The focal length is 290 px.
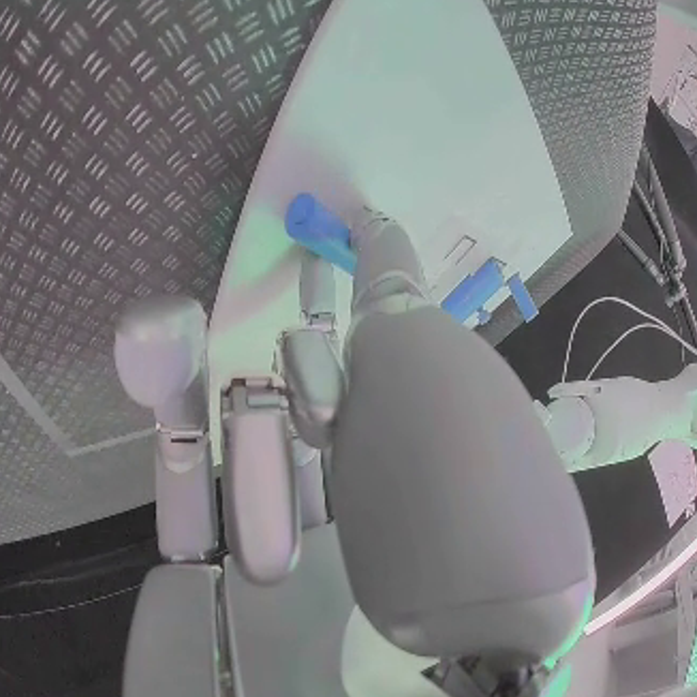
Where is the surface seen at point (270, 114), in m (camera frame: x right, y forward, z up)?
(-0.025, 0.077, 0.058)

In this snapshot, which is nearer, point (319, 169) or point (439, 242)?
point (319, 169)

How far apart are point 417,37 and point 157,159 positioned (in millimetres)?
85

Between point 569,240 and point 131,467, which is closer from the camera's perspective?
point 131,467

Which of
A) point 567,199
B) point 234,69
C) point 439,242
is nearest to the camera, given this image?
point 234,69

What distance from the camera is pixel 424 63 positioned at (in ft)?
0.250

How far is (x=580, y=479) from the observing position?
806mm

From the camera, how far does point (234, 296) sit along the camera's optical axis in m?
0.124

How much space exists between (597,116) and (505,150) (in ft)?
0.331

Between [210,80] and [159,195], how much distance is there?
0.035 metres

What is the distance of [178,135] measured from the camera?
69 mm

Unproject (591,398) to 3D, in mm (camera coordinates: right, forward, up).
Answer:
(360, 332, -61)

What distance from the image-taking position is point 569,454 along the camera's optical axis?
1.044ft

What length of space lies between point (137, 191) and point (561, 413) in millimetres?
465

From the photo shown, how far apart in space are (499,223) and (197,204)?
0.635 ft

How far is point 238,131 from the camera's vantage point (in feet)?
0.253

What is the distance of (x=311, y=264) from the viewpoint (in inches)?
4.88

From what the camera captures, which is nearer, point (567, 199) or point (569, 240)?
point (567, 199)

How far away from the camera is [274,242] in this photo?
0.367 feet

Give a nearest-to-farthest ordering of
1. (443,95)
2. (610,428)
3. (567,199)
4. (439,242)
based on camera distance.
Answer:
1. (443,95)
2. (439,242)
3. (567,199)
4. (610,428)

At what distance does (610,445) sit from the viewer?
305 millimetres

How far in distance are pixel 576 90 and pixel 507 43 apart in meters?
0.074

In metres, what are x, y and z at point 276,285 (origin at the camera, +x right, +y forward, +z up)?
(-0.034, 0.133, 0.024)
